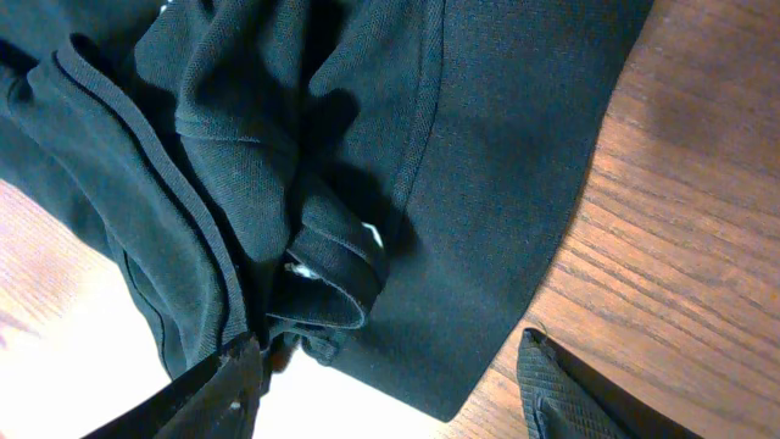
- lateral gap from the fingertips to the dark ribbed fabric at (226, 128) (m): left 0.055
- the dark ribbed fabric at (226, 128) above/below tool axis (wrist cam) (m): up 0.043
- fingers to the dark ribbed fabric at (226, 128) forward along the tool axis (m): 0.062
